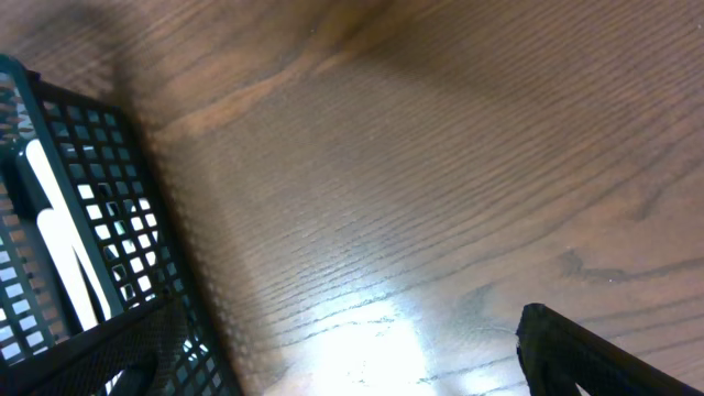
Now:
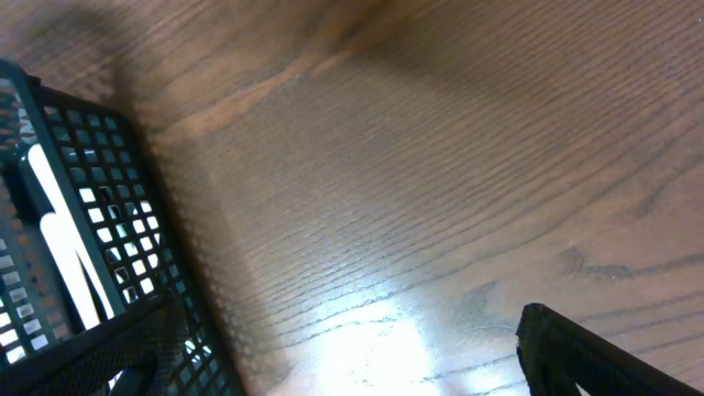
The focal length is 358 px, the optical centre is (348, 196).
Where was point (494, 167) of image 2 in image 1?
[494, 169]
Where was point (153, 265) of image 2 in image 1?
[151, 263]
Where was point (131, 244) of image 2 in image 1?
[129, 242]
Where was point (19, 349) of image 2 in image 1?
[14, 345]
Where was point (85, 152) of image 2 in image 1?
[84, 148]
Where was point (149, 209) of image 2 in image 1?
[147, 207]
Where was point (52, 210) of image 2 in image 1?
[49, 206]
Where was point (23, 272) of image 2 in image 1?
[19, 268]
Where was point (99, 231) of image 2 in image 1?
[97, 228]
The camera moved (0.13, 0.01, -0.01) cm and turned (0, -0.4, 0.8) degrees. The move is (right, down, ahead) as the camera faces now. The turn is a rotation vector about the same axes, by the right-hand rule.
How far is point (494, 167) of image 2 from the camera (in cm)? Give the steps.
In image 1: (494, 169)
Lens distortion: small
With the camera's turn undone = (494, 169) rotated by (0, 0.4, -0.8) degrees = (497, 167)
Parallax in x = 497 − 494 = 3 px, too small to triangulate
Depth by eye ≈ 23.2 cm
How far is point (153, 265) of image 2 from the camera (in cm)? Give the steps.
In image 1: (151, 263)
Lens distortion: small
With the camera's turn undone = (151, 263) rotated by (0, 0.4, -0.8) degrees = (155, 265)
Parallax in x = 155 − 153 = 2 px, too small to triangulate
Depth by eye ≈ 23.3 cm
